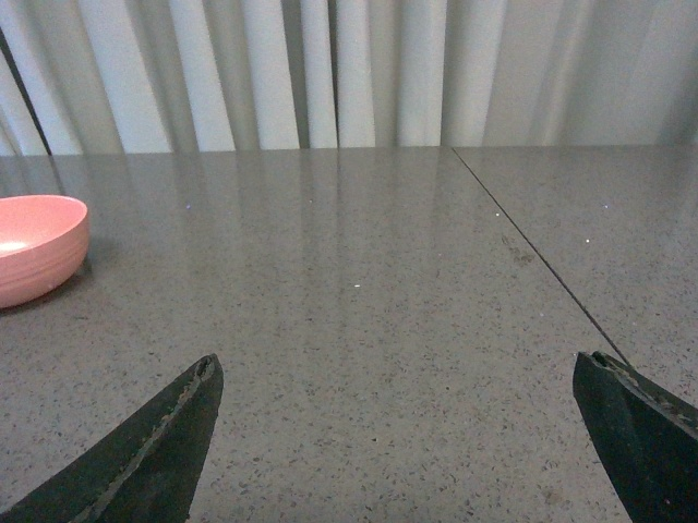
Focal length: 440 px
Quick one: depth of the point at (554, 240)? [centimetres] Number only. 42.6
Determine whether the point at (70, 502) is positioned farther from the camera than the point at (599, 72). Answer yes or no. no
What is the distance between the point at (83, 266) and the point at (554, 240), measured point to point? [centimetres] Number only. 44.6
Estimate, in the real 3D scene, the distance from the point at (70, 502) to the point at (236, 86). [centimetres] Number only. 70.4
